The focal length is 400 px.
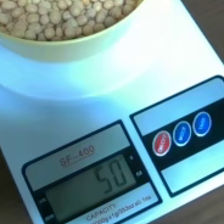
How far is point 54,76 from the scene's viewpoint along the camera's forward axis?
0.233m

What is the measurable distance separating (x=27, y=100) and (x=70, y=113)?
27 millimetres

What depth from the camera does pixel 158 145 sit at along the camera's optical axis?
244 millimetres

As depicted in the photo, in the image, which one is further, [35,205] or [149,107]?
[149,107]

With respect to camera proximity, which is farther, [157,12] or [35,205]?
[157,12]

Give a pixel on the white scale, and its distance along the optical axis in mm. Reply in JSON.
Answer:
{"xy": [216, 150], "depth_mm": 248}

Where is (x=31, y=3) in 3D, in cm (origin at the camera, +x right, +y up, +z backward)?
(-4.9, 6.6, -23.7)

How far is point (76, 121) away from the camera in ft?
0.791

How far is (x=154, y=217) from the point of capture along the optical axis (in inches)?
9.15

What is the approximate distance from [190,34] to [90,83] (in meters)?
0.082

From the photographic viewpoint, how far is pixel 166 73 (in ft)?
0.846

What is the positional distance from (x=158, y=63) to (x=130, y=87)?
0.082 ft

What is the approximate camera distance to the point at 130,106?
0.248m

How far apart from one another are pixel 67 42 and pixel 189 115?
98 millimetres

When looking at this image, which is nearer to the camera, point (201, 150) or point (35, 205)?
point (35, 205)

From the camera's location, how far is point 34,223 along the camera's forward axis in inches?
8.78

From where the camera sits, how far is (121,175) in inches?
9.28

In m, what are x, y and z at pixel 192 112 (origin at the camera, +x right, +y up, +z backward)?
(0.050, 0.000, -0.252)
